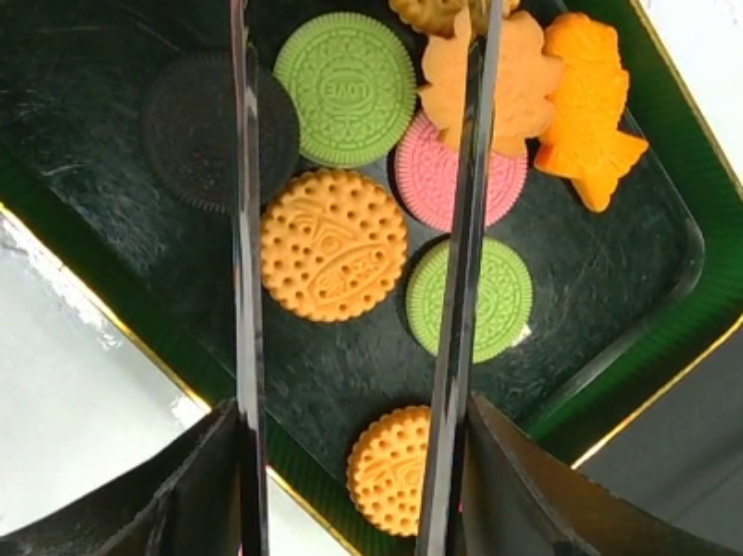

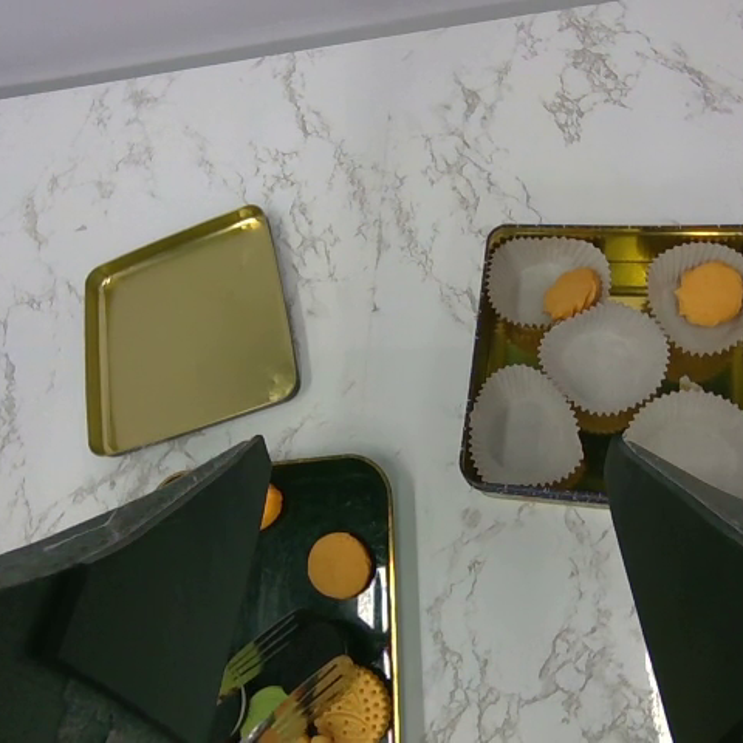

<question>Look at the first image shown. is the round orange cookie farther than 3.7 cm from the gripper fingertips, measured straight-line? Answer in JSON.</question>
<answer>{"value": true}</answer>
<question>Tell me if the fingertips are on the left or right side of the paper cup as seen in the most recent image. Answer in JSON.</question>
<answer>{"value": "left"}</answer>
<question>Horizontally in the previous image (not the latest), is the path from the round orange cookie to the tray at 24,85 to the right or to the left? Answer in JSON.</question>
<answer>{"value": "left"}</answer>
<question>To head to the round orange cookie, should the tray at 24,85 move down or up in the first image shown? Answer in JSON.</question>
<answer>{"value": "down"}</answer>
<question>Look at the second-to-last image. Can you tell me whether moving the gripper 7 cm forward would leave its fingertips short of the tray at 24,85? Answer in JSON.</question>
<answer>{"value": true}</answer>
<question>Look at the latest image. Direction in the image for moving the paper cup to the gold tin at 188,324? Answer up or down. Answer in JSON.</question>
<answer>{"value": "up"}</answer>
